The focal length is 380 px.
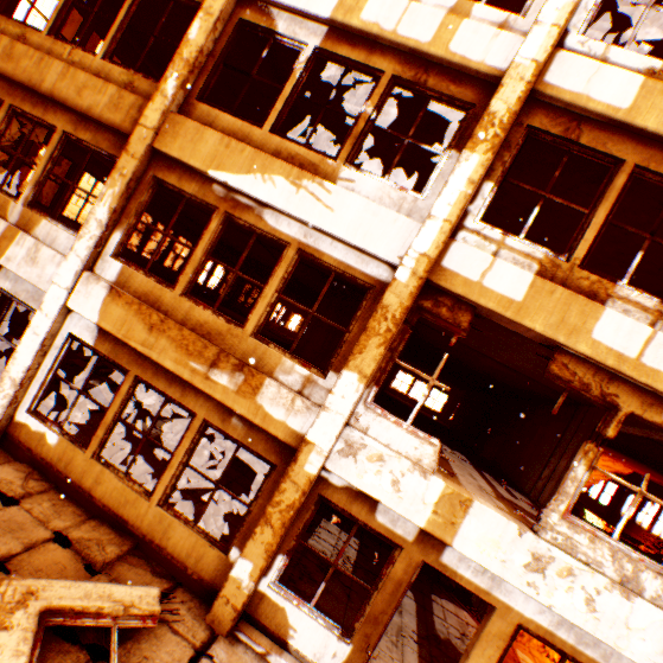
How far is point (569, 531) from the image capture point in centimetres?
479

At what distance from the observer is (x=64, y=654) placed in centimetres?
381

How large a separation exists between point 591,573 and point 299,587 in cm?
439

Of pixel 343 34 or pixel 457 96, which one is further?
pixel 343 34

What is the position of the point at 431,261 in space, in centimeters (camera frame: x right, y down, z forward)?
(135, -93, 523)

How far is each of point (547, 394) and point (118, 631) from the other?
35.1 ft

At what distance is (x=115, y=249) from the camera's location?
21.1ft

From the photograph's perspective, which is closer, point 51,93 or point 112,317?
point 112,317

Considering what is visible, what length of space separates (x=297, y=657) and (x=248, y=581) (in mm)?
1301

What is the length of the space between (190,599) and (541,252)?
6.98 meters

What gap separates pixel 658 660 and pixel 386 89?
831cm

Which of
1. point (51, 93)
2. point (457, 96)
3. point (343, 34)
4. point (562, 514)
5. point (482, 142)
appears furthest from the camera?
point (51, 93)

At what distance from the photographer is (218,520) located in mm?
7024

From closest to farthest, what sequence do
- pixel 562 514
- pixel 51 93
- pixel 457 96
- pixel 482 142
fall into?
pixel 562 514
pixel 482 142
pixel 457 96
pixel 51 93

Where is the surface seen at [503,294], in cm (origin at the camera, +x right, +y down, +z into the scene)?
(231, -48, 519)

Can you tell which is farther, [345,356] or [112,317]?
[112,317]

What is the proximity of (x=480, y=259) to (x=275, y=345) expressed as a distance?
3196 millimetres

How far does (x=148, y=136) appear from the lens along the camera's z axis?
250 inches

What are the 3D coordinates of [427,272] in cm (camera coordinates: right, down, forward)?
(130, -79, 522)

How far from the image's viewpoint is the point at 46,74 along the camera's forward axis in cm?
698

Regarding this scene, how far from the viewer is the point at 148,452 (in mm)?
8050

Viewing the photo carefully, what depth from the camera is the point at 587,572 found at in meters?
4.59

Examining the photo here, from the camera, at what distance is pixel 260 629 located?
523 centimetres
